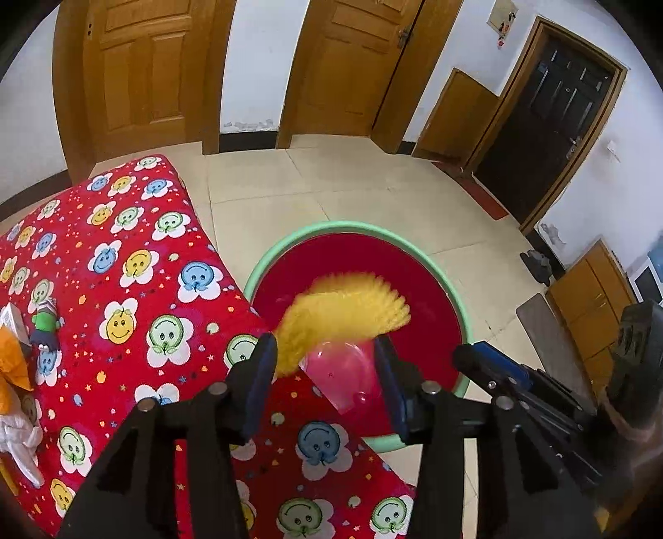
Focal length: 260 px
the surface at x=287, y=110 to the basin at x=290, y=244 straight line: 134.8 centimeters
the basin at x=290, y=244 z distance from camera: 27.4 centimeters
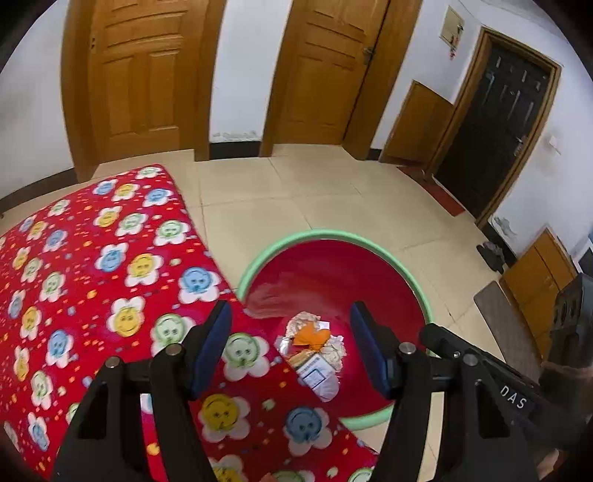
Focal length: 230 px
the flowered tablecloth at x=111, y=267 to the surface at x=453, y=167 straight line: 273.5 centimeters
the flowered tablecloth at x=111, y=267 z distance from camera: 17.0 centimeters
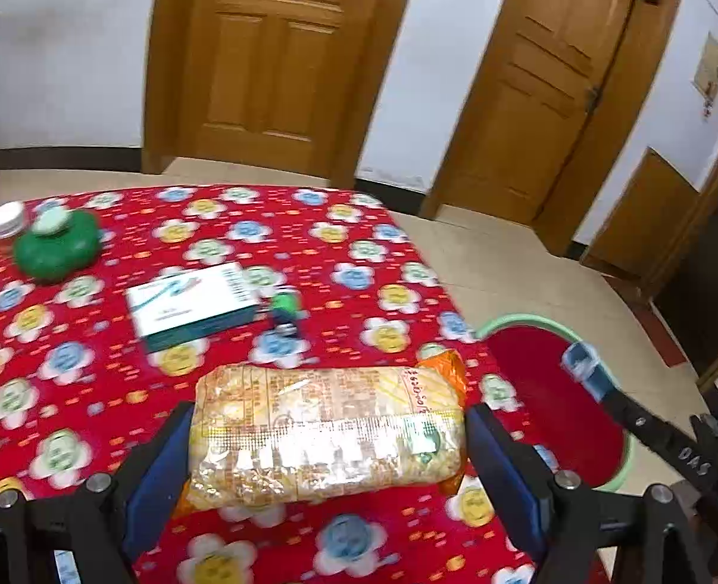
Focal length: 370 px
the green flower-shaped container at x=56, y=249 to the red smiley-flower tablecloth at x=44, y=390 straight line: 13.2 centimeters
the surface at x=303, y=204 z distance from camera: 42.1 centimeters
